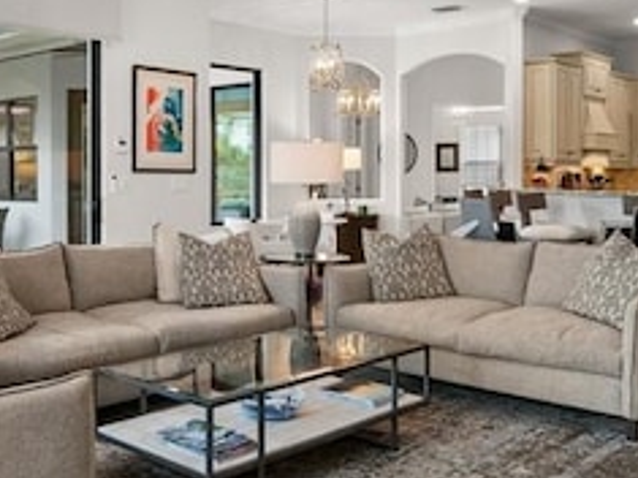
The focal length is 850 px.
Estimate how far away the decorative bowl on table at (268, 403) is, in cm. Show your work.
Opposite edges: (243, 412), (303, 399)
True size ≈ 25.5 cm
Apparent size = √((303 - 243)² + (412 - 399)²) = 61 px
Depth = focal length × true size / apparent size = 850 × 25.5 / 61 = 355.3 cm
